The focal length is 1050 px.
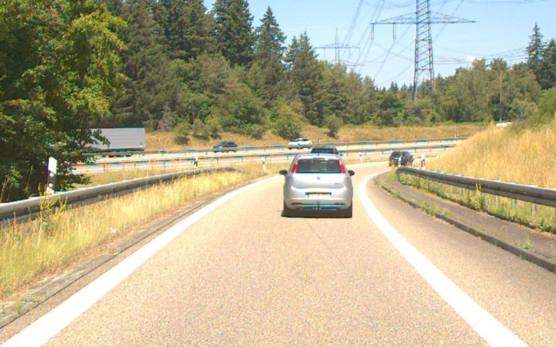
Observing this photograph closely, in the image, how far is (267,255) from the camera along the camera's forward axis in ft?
52.1

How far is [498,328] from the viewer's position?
9.37 meters

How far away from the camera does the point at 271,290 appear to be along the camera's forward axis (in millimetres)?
11836

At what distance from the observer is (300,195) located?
2370 cm

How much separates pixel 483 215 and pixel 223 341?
16.2m

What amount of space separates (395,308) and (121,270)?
174 inches

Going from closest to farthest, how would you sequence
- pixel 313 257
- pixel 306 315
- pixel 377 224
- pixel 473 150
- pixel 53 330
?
1. pixel 53 330
2. pixel 306 315
3. pixel 313 257
4. pixel 377 224
5. pixel 473 150

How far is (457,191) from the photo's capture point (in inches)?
1307

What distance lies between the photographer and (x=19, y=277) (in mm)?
11567

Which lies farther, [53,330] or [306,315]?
[306,315]

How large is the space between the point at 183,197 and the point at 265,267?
15927mm

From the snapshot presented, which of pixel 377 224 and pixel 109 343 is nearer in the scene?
pixel 109 343

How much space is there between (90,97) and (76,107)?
1.56 feet

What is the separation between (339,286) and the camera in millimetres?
12118

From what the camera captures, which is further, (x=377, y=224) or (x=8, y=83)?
(x=8, y=83)

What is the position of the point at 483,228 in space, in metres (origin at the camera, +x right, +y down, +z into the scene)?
(3.91, 0.99, 20.01)

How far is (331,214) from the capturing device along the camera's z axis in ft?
86.8

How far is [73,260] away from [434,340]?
6947 mm

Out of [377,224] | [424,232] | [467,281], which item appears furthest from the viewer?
[377,224]

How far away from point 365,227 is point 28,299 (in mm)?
11803

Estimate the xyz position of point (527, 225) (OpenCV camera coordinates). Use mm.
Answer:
(4746, 947, 19927)

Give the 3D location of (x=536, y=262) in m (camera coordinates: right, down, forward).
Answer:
(3.71, 1.22, 15.03)

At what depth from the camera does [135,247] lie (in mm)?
16880
